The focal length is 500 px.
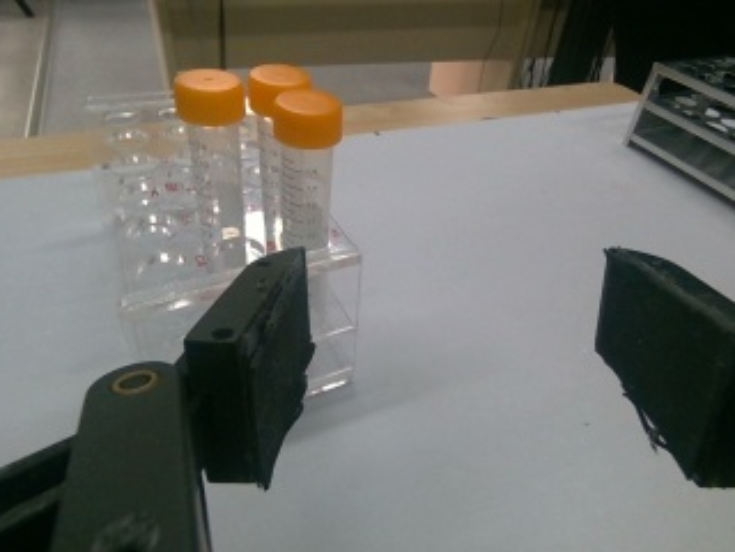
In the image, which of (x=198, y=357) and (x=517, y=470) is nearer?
(x=198, y=357)

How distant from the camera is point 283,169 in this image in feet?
0.529

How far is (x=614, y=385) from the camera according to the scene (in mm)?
231

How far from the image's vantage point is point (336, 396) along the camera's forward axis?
21.8 cm

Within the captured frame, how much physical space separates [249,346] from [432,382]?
0.165 m

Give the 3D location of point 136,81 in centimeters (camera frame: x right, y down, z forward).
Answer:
(-95.6, -80.9, 214.1)

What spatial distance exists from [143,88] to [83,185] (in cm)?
203.5

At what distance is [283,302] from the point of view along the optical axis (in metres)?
0.087

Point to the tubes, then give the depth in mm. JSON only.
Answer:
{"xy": [262, 148], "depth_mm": 179}

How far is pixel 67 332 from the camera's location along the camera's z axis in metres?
0.236

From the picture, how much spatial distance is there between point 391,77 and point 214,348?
2.492 m

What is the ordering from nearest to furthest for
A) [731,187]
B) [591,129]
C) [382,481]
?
[382,481], [731,187], [591,129]

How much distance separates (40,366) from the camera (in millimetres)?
221

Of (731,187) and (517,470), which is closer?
(517,470)

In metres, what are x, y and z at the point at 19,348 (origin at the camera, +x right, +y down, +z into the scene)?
(-0.151, 0.032, 0.228)

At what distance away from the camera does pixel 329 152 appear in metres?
0.157

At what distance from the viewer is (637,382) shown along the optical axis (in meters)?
0.087

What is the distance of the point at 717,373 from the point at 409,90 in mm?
2373
